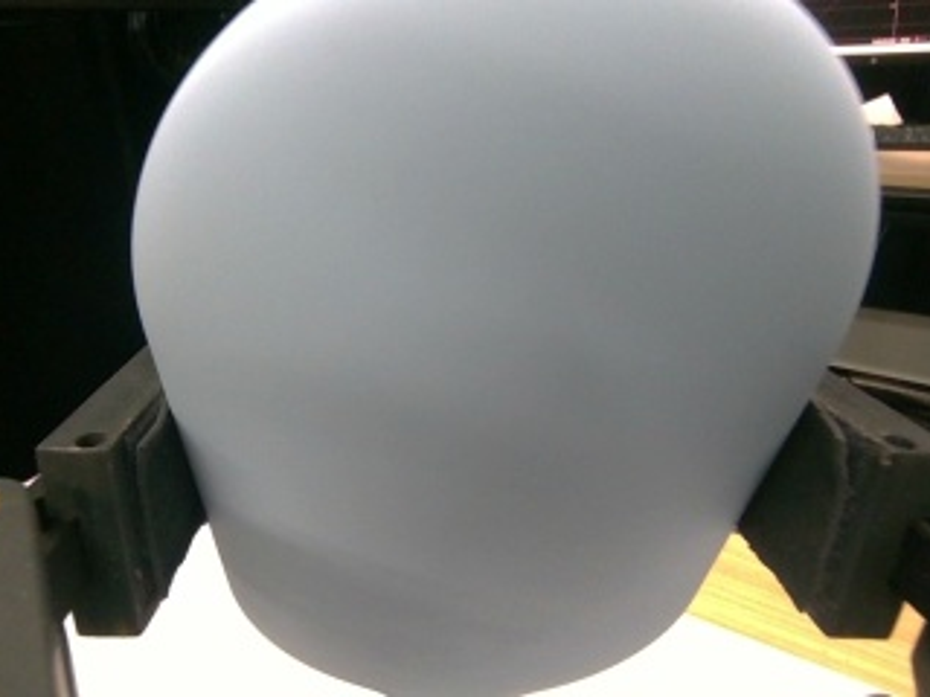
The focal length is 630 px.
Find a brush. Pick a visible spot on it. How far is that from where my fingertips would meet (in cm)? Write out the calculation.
Where the fingertips would meet: pixel (458, 384), depth ≈ 11.2 cm
Brush: pixel (507, 332), depth ≈ 6.1 cm
Ahead = object depth − fingertip depth = 6.1 − 11.2 = -5.1 cm
Right of the fingertips ≈ 0.1 cm
Down from the fingertips ≈ -0.8 cm
Straight-line distance = √(ahead² + right² + down²) = √((-5.1)² + 0.1² + (-0.8)²) = 5.2 cm
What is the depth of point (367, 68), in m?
0.05
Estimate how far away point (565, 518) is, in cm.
7.1
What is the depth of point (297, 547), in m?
0.08
